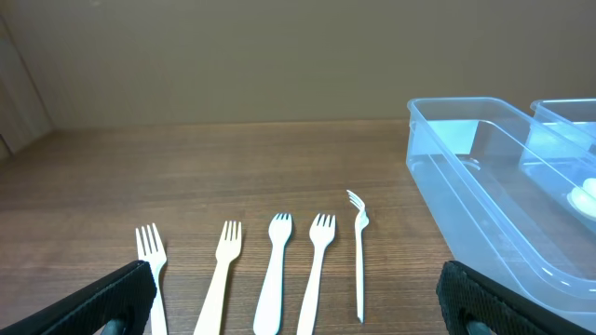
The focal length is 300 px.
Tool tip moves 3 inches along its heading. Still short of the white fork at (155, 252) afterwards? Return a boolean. True
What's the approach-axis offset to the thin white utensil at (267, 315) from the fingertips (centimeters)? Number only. 11
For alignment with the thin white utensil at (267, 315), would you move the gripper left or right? left
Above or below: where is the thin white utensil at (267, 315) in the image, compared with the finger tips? Below
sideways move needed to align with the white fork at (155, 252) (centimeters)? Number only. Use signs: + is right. -16
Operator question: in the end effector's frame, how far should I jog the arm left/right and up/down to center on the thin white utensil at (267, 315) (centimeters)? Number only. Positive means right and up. -3, -16
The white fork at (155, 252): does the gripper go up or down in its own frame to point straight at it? down
